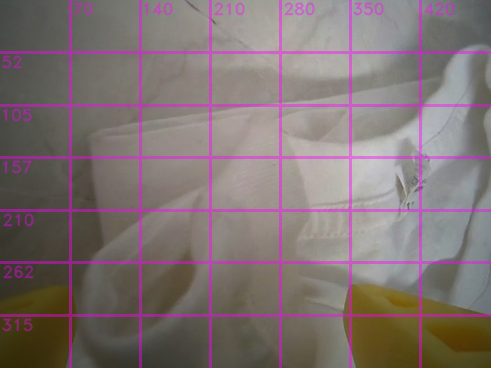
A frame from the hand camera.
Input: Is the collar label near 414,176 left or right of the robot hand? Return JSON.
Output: {"value": "right"}
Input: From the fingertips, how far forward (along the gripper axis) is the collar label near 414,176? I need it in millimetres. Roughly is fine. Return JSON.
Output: {"value_mm": 53}
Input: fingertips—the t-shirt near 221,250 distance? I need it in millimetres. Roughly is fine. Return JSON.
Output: {"value_mm": 17}
